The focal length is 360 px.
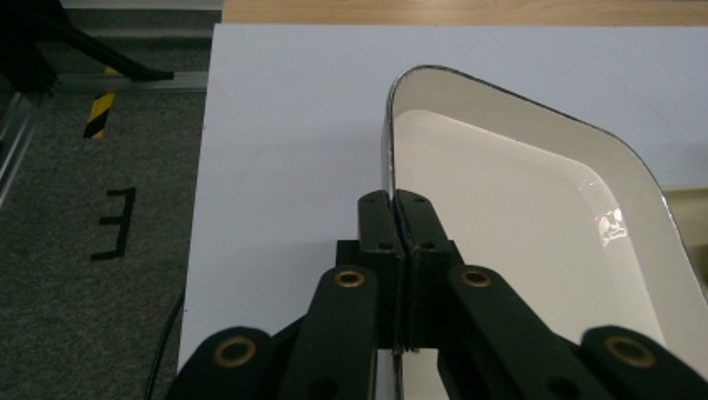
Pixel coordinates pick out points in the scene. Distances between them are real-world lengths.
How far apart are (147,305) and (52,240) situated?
0.999 feet

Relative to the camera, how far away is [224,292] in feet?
0.601

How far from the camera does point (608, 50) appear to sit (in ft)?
1.145

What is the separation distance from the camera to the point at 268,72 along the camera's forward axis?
28.2cm

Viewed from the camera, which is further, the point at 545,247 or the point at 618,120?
the point at 618,120

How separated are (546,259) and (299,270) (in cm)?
13.2

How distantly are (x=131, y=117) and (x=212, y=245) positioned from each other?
43.58 inches

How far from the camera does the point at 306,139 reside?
248 millimetres

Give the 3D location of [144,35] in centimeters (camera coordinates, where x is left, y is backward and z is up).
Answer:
(75.7, -129.3, 59.2)

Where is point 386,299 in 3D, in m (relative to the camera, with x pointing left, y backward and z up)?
(-0.007, -0.080, -0.022)

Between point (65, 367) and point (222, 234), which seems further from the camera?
point (65, 367)

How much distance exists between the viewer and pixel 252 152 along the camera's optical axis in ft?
0.775

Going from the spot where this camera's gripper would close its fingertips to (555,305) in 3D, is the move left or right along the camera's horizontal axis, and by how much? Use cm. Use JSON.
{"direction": "right", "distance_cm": 9.1}

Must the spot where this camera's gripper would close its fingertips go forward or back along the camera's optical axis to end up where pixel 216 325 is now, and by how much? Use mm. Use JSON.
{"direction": "forward", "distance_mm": 60}

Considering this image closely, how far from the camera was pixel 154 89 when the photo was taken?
3.828 feet

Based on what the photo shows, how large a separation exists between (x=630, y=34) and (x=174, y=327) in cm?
90.8

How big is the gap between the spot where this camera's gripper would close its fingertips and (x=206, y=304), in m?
0.115

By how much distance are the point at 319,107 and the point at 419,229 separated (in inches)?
7.84

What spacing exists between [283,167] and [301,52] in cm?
12.3

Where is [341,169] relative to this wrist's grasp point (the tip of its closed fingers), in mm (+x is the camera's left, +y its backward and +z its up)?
(18, -122, 28)

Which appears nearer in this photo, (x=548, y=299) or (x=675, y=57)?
(x=548, y=299)

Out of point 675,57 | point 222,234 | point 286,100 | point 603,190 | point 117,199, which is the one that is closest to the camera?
point 222,234

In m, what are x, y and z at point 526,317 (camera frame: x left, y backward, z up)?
(-0.029, -0.060, -0.020)

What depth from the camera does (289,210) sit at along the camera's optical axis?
0.214 metres

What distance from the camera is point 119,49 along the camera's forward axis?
1246 millimetres

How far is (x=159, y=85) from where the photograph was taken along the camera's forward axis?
3.843ft

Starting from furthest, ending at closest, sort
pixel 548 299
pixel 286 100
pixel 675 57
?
1. pixel 675 57
2. pixel 286 100
3. pixel 548 299
